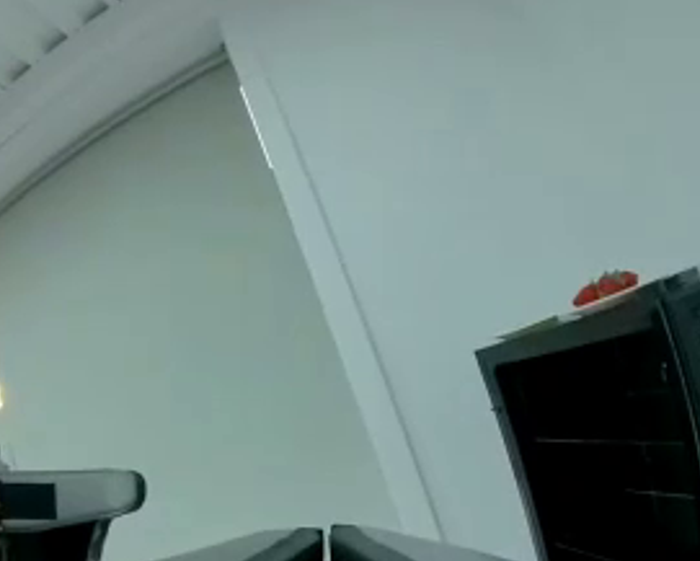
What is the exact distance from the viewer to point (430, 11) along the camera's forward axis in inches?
51.20

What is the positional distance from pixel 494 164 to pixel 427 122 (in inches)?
9.73

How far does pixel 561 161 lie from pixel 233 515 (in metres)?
1.55

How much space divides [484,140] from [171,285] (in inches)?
45.90

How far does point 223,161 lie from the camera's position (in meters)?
1.44

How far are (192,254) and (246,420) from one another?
2.057 ft

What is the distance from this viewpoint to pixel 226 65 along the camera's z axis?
1.56 m

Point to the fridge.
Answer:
(649, 443)

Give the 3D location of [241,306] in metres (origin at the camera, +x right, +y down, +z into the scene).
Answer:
(-0.366, 0.083, 1.288)

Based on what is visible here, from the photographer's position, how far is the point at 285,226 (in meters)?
1.32

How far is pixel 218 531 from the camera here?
3.749 feet

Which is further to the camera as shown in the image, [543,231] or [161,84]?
[161,84]

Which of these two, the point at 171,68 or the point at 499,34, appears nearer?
the point at 499,34

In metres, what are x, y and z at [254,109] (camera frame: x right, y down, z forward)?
(-0.332, -0.611, 1.334)

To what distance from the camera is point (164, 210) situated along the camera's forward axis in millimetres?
1441

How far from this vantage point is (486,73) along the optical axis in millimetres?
1200

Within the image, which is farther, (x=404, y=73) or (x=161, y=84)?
(x=161, y=84)

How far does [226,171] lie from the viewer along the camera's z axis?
56.00 inches
